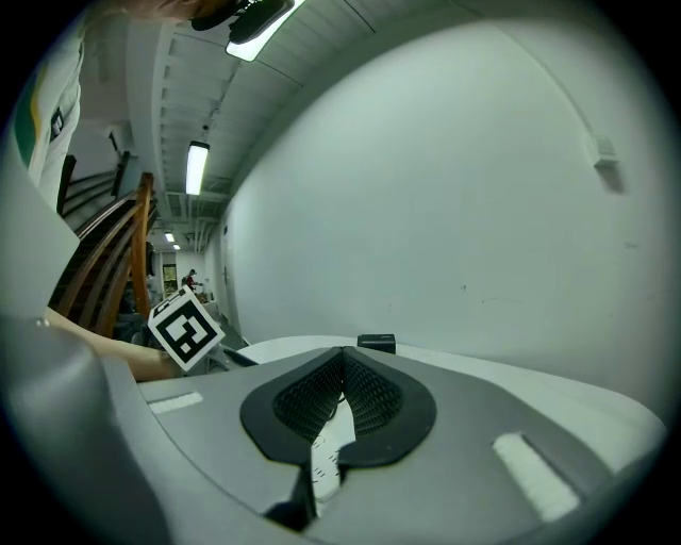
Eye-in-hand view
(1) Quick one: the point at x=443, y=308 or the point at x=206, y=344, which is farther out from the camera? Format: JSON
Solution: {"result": "point at x=443, y=308"}
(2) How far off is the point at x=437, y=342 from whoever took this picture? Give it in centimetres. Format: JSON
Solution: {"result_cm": 44.0}
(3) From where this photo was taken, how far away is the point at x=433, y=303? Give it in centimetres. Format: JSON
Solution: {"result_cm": 45.1}
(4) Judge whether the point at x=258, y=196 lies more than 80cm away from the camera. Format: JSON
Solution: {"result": true}
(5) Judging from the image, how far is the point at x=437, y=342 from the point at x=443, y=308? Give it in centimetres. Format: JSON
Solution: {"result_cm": 11.5}
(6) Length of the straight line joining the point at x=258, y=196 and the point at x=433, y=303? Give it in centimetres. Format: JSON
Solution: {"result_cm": 167.0}
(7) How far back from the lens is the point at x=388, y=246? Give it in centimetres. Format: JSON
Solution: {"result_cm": 54.5}
